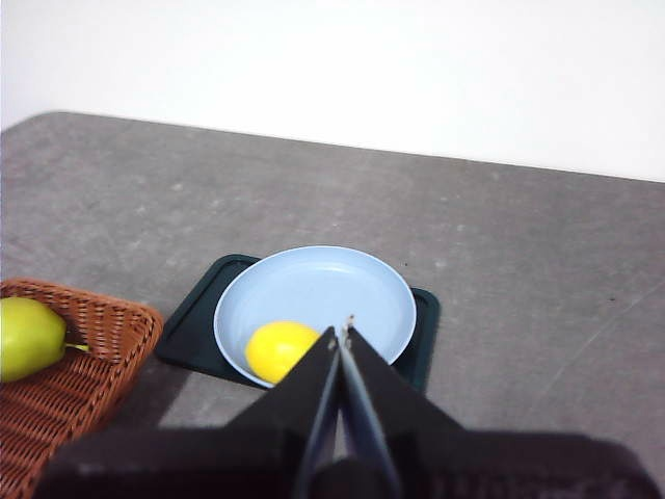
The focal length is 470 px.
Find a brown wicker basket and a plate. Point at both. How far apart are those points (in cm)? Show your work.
Brown wicker basket: at (62, 386), depth ≈ 42.1 cm
Plate: at (323, 286), depth ≈ 52.0 cm
Offset across the image ≈ 24.3 cm
Depth offset = 52.0 − 42.1 = 9.9 cm
Straight-line distance = √(offset across the image² + depth offset²) = √(24.3² + 9.9²) = 26.2 cm
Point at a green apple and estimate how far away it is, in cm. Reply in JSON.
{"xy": [30, 335], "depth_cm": 40.3}
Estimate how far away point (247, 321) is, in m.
0.478
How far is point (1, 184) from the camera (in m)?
0.732
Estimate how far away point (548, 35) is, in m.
0.646
